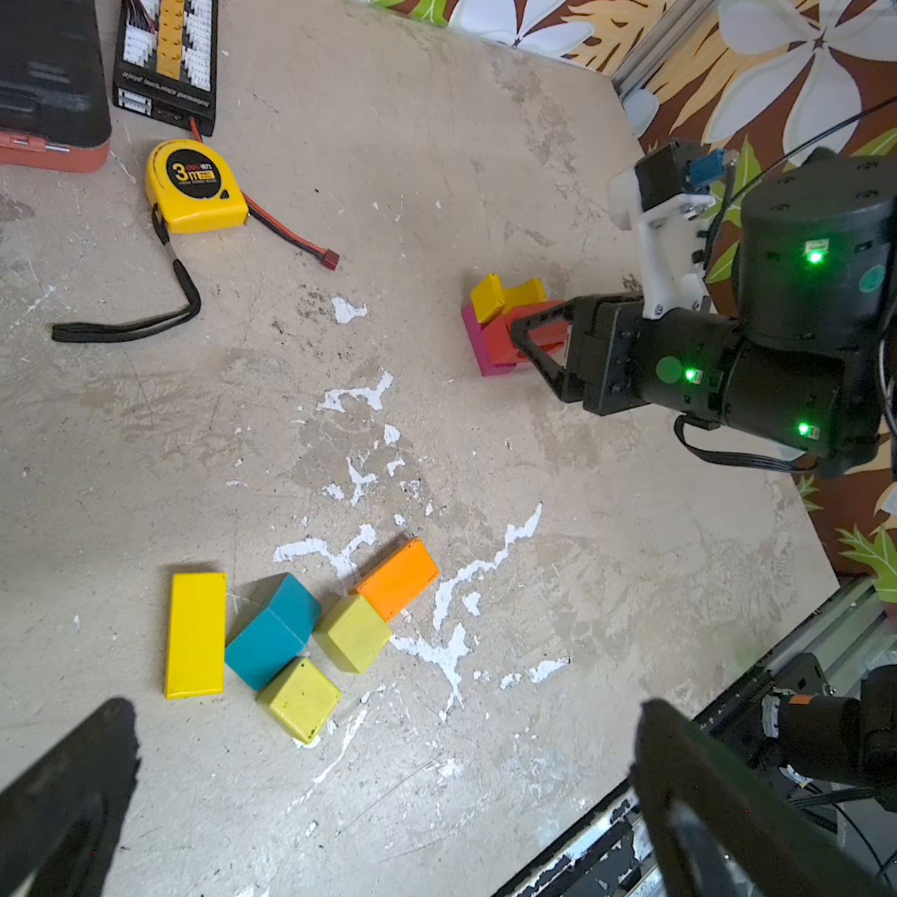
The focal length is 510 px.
**Raising the minimum range of a depth filter until one of the teal block near column 273, row 631 or the tower near column 495, row 327 is dropped, which goes first?**
The teal block.

**Which side, right or left, should the arm veer to deliberately nudge the yellow brick near column 196, row 633?**
Left.

**Treating the picture as a map oriented with north at the top, which is further south: the tower near column 495, row 327 or the yellow brick near column 196, row 633?**
The yellow brick.

**Starting at the middle of the photo, does the path to the teal block near column 273, row 631 head away from or towards the right border?**
Away from.

**To grab the teal block near column 273, row 631, should the gripper head left or right in the camera's view?**
Left.

**If you spun the picture half a turn, which of the teal block near column 273, row 631 or the tower near column 495, row 327 would sit higher in the frame?**
The teal block.

